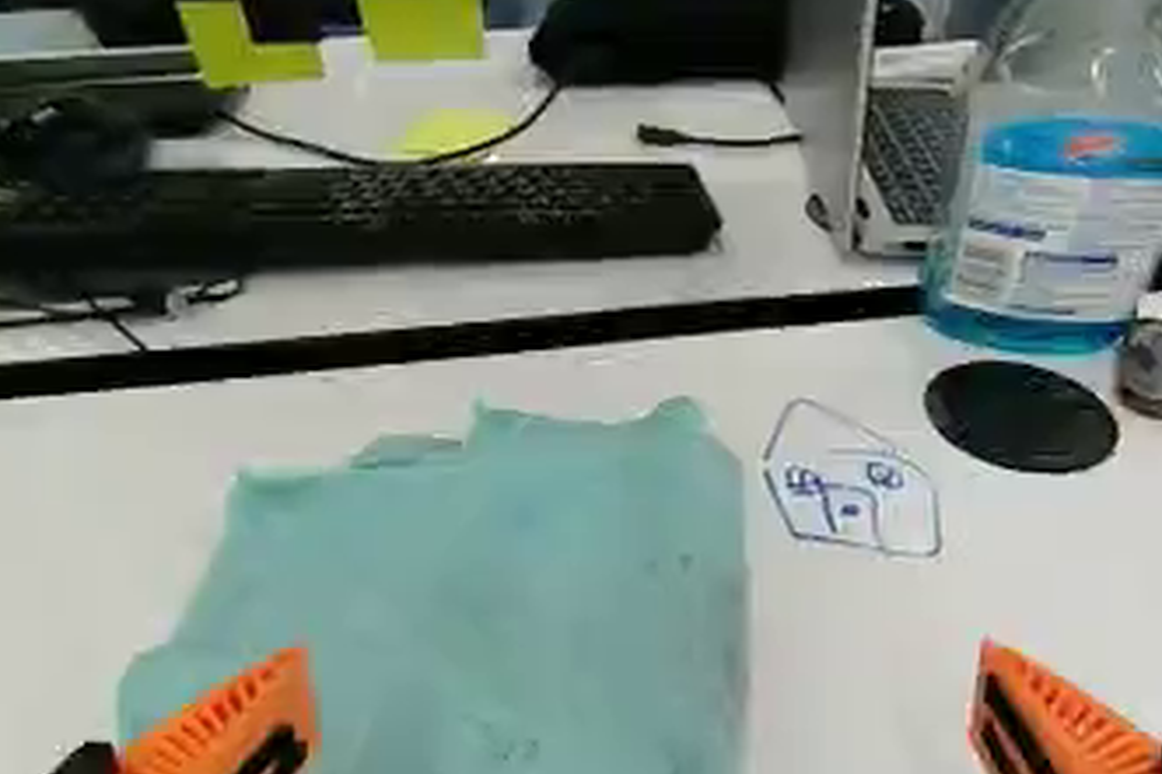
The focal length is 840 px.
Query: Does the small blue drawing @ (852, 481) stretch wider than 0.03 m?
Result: Yes
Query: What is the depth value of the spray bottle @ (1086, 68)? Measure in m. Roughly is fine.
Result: 0.37 m
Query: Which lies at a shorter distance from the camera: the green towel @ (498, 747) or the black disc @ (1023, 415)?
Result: The green towel
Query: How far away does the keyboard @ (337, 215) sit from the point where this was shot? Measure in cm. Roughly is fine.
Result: 50 cm
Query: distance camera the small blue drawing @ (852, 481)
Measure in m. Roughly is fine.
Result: 0.38 m
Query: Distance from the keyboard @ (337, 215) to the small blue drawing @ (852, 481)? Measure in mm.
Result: 345 mm
